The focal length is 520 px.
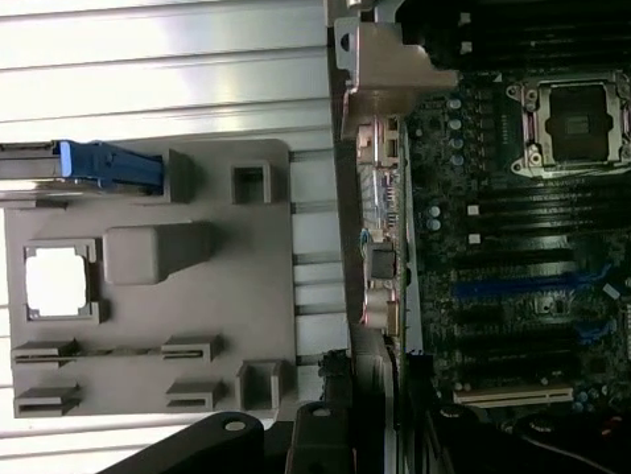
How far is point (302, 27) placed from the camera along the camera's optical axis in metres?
0.394

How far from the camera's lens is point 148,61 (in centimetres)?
40.4

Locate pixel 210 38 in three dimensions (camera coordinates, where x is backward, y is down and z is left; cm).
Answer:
(-39.9, -15.2, 8.0)

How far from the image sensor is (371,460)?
133 mm

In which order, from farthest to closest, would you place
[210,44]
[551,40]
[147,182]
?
[210,44] → [551,40] → [147,182]

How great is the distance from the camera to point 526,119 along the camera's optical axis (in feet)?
1.211

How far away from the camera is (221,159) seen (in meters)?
0.400

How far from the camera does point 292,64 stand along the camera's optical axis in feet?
1.300

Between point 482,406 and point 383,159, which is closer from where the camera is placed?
point 383,159

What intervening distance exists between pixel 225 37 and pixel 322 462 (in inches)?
14.63

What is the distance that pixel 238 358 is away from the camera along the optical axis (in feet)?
1.336

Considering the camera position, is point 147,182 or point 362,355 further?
point 147,182

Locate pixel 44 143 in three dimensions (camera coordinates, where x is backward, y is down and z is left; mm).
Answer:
(-254, -45, 129)

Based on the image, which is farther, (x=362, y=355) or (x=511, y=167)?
(x=511, y=167)

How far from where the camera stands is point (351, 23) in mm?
243

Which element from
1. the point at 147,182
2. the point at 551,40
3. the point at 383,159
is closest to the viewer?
the point at 383,159

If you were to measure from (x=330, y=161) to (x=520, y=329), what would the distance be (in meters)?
0.191

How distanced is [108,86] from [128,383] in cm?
23.0

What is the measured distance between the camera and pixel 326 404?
11.4cm

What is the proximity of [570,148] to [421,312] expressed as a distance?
0.164m

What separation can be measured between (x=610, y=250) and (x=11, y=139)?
0.467m

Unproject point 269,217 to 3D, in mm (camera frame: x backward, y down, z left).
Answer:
(-401, -15, 34)

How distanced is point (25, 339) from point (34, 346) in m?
0.021
